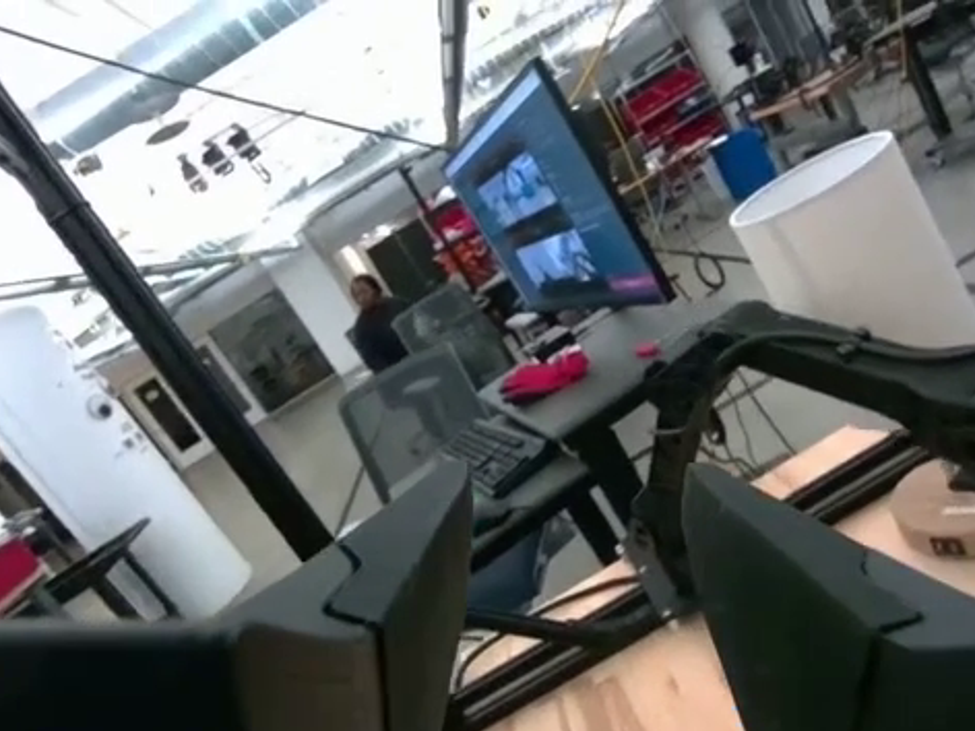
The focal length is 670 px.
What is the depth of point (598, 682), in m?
0.814
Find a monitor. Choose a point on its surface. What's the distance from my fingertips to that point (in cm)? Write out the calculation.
Where the fingertips would meet: at (582, 490), depth ≈ 10.9 cm
Monitor: at (538, 193), depth ≈ 123.3 cm
Forward = object depth − fingertip depth = 123.3 − 10.9 = 112.4 cm
Right of the fingertips ≈ 2.7 cm
Down from the fingertips ≈ -35.5 cm
Straight-line distance = √(forward² + right² + down²) = √(112.4² + 2.7² + (-35.5)²) = 117.9 cm
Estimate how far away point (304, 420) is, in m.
5.382
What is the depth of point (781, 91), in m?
5.472
